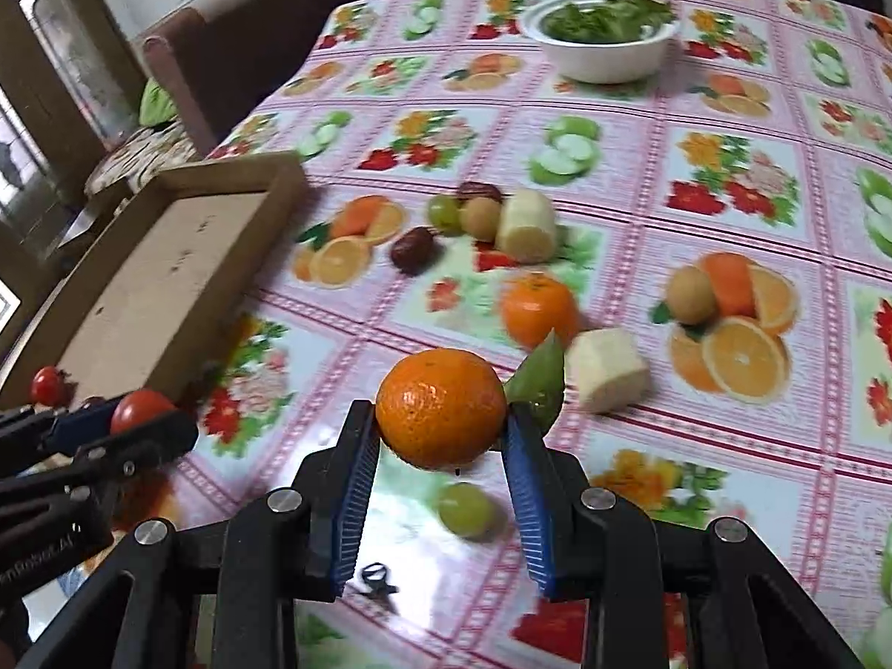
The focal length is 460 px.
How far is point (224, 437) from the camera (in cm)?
22.8
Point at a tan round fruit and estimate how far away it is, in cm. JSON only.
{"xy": [690, 299], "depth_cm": 19.1}
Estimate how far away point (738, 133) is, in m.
0.27
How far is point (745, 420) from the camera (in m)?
0.16
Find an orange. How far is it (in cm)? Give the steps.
Pixel: (439, 403)
Edges: (375, 409), (506, 409)
Size in the image = 506 − 375 = 131 px
Real size ≈ 3.4 cm
Depth = focal length × real size / size in the image = 460 × 3.4 / 131 = 11.9 cm
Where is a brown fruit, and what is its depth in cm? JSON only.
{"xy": [480, 212], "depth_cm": 26.3}
